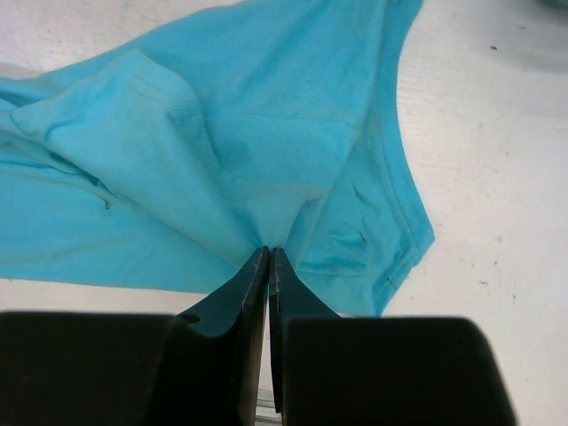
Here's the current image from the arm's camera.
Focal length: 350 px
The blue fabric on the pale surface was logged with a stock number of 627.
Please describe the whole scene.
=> A bright blue piece of fabric lies crumpled and partly folded on a pale, speckled surface. The dark jaws of a gripper reach in from the bottom of the photo, with their tips at the fabric. Part of a blurry, dark object shows in the top right corner.
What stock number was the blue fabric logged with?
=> The blue fabric was logged with stock number 627.
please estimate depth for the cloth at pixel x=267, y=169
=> Approximately 24.5 centimeters.
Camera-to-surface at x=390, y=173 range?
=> Approximately 25.4 centimeters.
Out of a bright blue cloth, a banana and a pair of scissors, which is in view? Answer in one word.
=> Cloth
